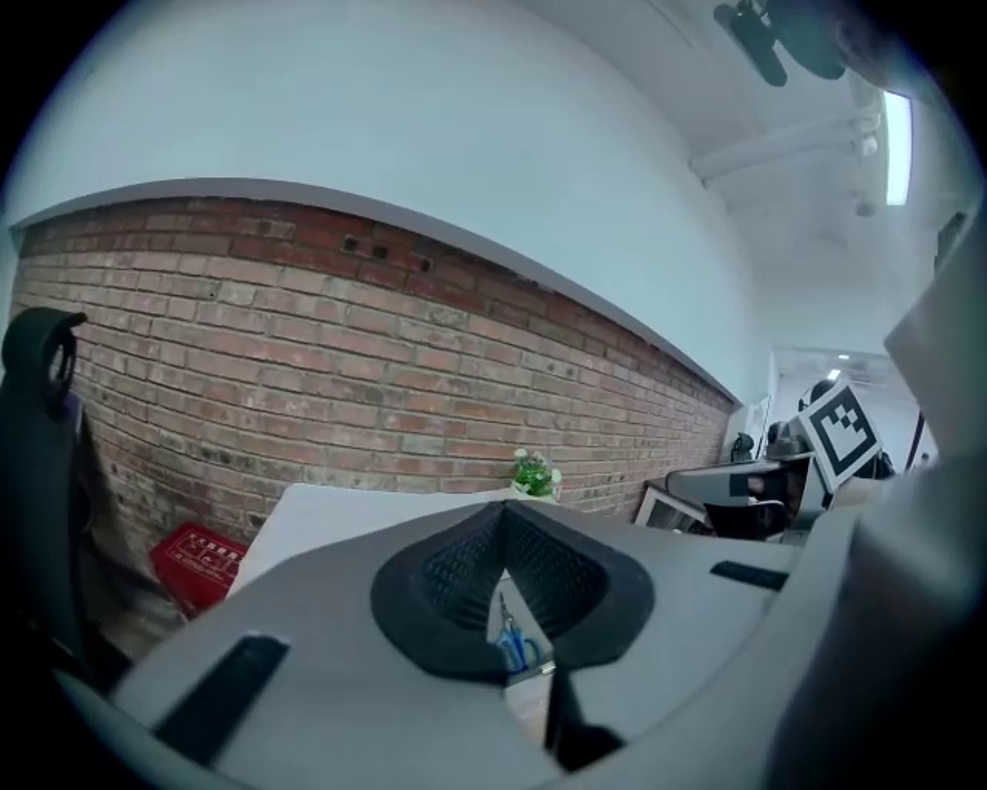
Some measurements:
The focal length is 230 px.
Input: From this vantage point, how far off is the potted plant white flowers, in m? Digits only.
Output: 0.634
